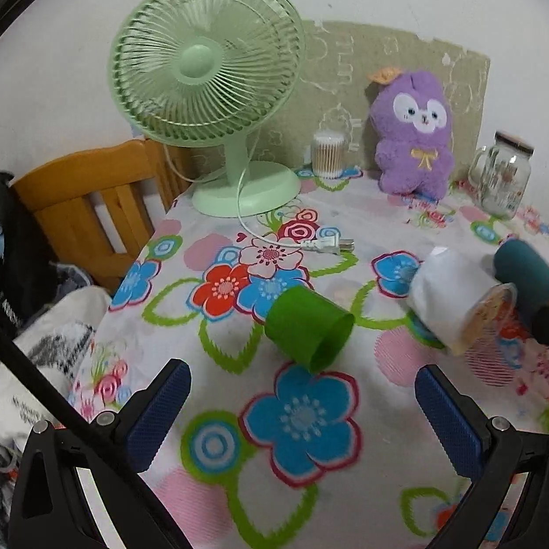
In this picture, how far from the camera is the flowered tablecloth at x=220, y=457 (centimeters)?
About 15.3 cm from the camera.
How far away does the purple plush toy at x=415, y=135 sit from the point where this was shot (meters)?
About 0.334 m from the camera.
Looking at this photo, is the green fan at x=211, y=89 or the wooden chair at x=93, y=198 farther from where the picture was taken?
The wooden chair, I'd say.
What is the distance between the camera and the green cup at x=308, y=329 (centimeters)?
The green cup at x=308, y=329 sits about 17.4 cm away.
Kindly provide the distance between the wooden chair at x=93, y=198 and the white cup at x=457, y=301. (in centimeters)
approx 72.8 cm
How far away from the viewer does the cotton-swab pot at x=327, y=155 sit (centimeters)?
Maybe 41.2 cm.
